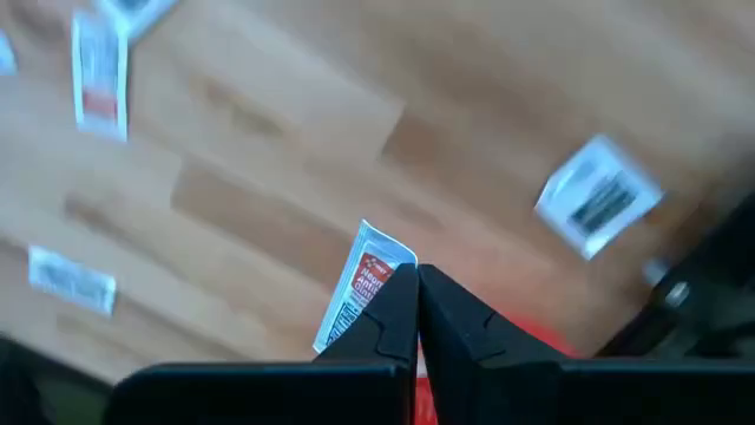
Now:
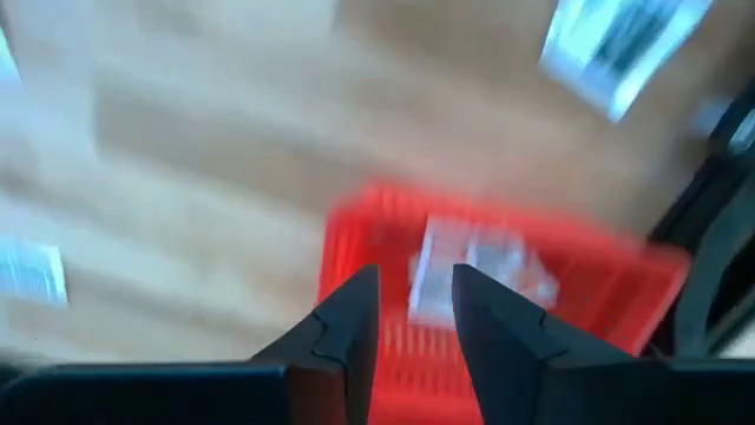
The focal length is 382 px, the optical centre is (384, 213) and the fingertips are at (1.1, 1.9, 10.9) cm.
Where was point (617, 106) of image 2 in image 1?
[588, 251]
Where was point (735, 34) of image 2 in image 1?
[677, 221]
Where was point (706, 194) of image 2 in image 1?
[646, 329]
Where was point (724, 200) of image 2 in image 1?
[660, 337]
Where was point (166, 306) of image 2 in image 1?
[190, 331]
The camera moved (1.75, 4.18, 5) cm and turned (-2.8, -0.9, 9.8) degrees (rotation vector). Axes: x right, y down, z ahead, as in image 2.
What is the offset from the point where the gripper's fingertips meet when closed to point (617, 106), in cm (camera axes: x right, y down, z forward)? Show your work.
In image 1: (588, 251)
Lens distortion: small
Corrected for the turn = (588, 251) rotated by (2.8, 0.9, -9.8) degrees = (597, 197)
Disparity in y = 197 - 106 = 91 px
Pixels from centre = 197 - 213 = -16 px
Depth = (focal length · move down - pixels from centre · move ahead) / disparity = (382 · 4.18 - (-16) · 5) / 91 = (1596.76 - (-80)) / 91 = 1676.76 / 91 = 18.4 cm
Right of the camera = (x - centre x) · depth / focal length = (617 - 384) · 18.4 / 382 = 11.2 cm
Down from the camera = (y - centre y) · depth / focal length = (106 - 213) · 18.4 / 382 = -5.2 cm
Offset = (right, down, depth) - fingertips = (11.2, -5.2, 18.4) - (1.1, 1.9, 10.9) = (10.1, -7.1, 7.5) cm
Would closing now pinch that exact spot? no
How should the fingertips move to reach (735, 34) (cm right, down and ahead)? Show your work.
In image 1: (677, 221)
Lens distortion: small
Corrected for the turn = (677, 221) rotated by (2.8, 0.9, -9.8) degrees = (683, 151)
Disparity in y = 151 - 34 = 117 px
Pixels from centre = 151 - 213 = -62 px
Depth = (focal length · move down - pixels from centre · move ahead) / disparity = (382 · 4.18 - (-62) · 5) / 117 = (1596.76 - (-310)) / 117 = 1906.76 / 117 = 16.3 cm
Right of the camera = (x - centre x) · depth / focal length = (735 - 384) · 16.3 / 382 = 15.0 cm
Down from the camera = (y - centre y) · depth / focal length = (34 - 213) · 16.3 / 382 = -7.6 cm
Offset = (right, down, depth) - fingertips = (15.0, -7.6, 16.3) - (1.1, 1.9, 10.9) = (13.9, -9.5, 5.4) cm
Would closing now pinch that exact spot? no
